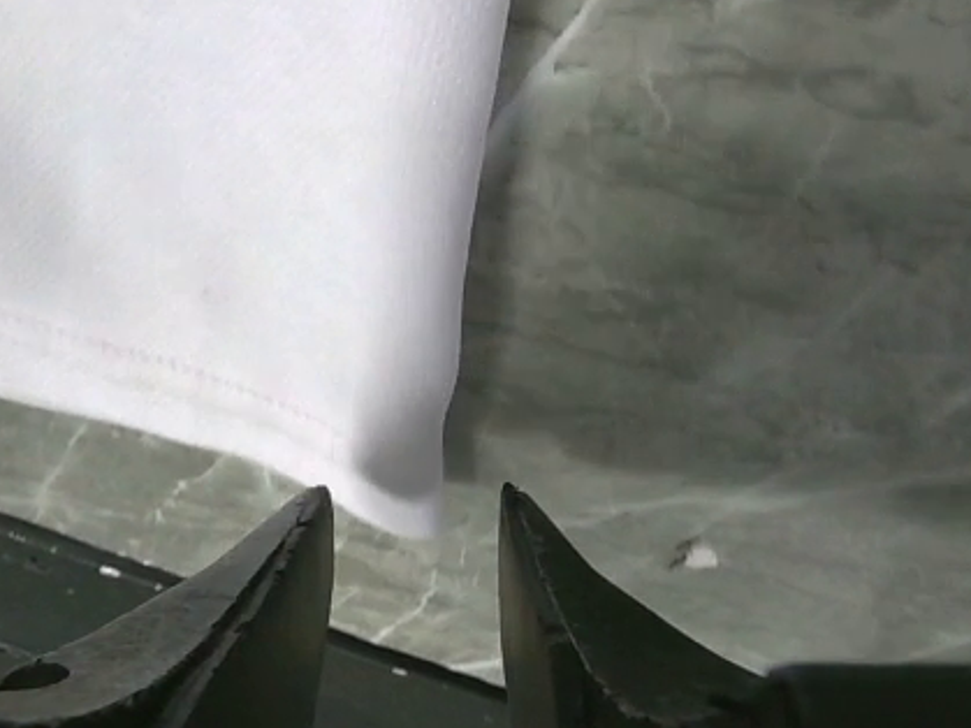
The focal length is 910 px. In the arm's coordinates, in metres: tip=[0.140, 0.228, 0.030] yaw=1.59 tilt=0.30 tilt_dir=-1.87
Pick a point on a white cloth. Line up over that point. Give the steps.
White cloth: at (98, 133)
Where the gripper would land: (437, 449)
Gap right in the picture: about -0.055 m
Gap up in the picture: about 0.050 m
Picture right, in the arm's axes = (cos(yaw), sin(yaw)) = (cos(1.59), sin(1.59)) = (-0.019, 1.000)
Picture up, in the arm's axes = (-sin(yaw), cos(yaw)) = (-1.000, -0.019)
Move = gap right * picture right + gap up * picture up = -0.055 * (-0.019, 1.000) + 0.050 * (-1.000, -0.019) = (-0.049, -0.056) m
Goal = tip + move = (0.140, 0.228) + (-0.049, -0.056) = (0.091, 0.172) m
Length of the move = sqrt((-0.049)^2 + (-0.056)^2) = 0.074 m
Lined up before moving (within 0.02 m)? 0.074 >= 0.02, so no
